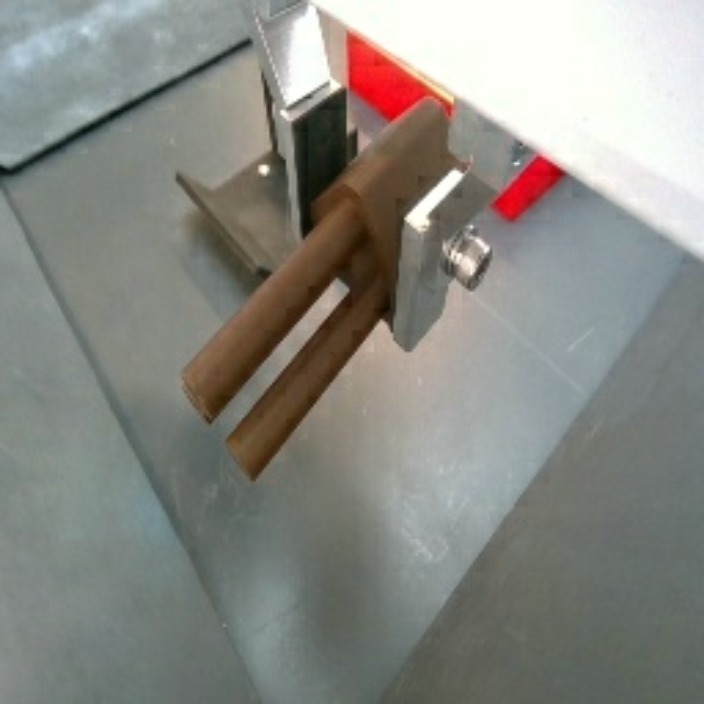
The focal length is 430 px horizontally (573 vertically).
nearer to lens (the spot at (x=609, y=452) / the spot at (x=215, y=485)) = The spot at (x=609, y=452)
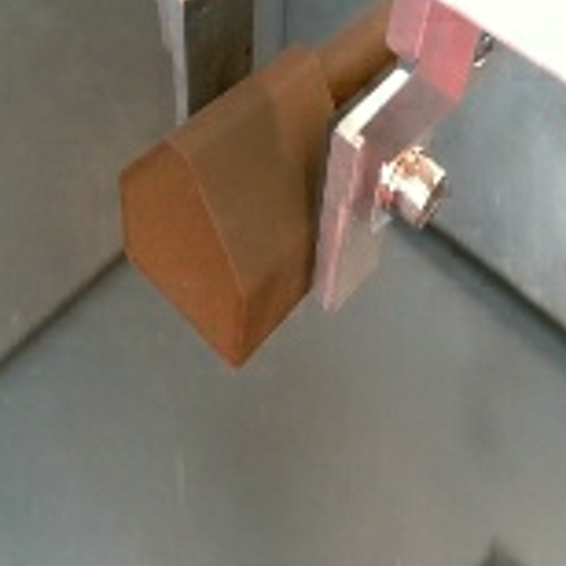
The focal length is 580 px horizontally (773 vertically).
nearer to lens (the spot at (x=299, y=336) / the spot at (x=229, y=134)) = The spot at (x=229, y=134)
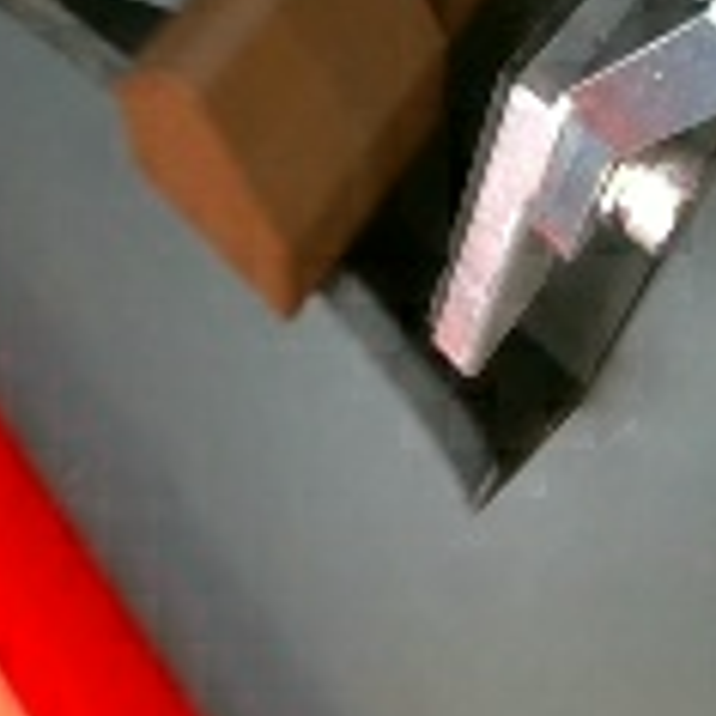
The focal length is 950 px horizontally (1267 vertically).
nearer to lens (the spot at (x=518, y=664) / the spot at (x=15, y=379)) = The spot at (x=518, y=664)
